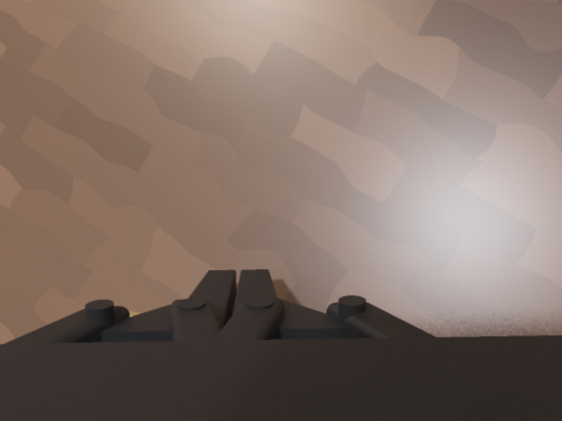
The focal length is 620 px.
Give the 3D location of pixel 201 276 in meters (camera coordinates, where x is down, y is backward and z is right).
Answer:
(0.015, -0.142, -0.018)

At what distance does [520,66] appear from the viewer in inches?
5.04

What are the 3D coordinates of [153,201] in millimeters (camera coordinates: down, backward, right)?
(-2, -149, -31)

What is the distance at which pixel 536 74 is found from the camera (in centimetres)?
12.7

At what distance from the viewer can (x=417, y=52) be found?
0.14m

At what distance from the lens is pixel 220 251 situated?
142 mm

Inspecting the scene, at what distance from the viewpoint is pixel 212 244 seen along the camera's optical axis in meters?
0.14

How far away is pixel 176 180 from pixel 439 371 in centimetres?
10.1

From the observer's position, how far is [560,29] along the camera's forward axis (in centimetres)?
12.7

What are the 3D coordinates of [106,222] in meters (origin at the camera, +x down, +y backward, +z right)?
(0.003, -0.152, -0.043)

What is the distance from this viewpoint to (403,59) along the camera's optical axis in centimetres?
13.6

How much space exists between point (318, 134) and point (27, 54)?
0.09 meters

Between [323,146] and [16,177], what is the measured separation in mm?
83

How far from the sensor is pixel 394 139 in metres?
0.13

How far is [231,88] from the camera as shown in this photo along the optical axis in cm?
14.8

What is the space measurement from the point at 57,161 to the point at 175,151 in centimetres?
3.4
